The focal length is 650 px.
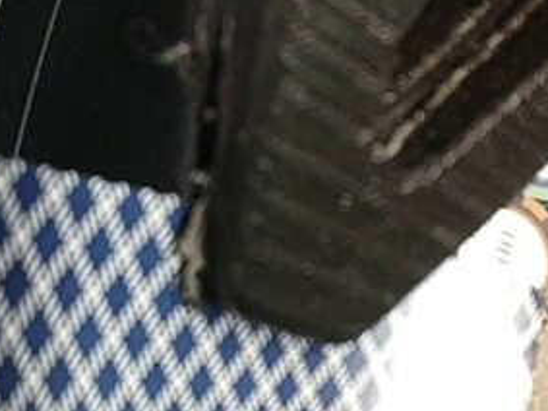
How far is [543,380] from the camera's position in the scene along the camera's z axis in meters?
0.168

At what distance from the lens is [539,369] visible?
16.9cm

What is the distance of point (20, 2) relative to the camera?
192 mm

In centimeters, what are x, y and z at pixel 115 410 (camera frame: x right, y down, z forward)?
(-1.3, 1.6, 4.9)

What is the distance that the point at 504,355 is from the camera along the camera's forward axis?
0.063m

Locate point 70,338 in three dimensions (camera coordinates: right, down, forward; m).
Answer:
(-0.016, 0.010, 0.047)

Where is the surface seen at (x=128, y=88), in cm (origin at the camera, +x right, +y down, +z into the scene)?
(-4.1, -3.4, 18.4)

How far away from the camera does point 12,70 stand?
7.20 inches

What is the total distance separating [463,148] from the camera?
5.0cm

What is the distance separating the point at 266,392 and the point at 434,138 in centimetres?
2.5

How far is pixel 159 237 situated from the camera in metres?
0.047

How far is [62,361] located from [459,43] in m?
0.043

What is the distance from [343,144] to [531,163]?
19 millimetres

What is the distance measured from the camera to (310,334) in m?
0.051

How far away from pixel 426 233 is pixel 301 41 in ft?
0.063

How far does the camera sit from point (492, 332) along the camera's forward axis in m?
0.062
